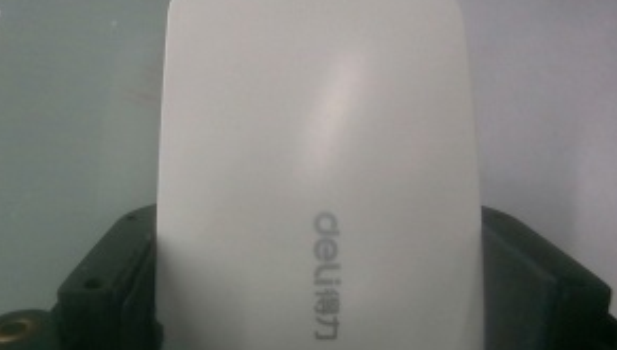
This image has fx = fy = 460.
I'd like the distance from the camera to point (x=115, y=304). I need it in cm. Estimated at 6 cm.
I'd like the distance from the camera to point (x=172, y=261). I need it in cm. Estimated at 8 cm.
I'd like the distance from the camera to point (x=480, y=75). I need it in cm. Estimated at 21 cm.
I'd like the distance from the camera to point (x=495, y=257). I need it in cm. Estimated at 8 cm.
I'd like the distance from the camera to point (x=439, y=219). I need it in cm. Estimated at 8 cm.
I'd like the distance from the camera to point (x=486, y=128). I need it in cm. Estimated at 19 cm.
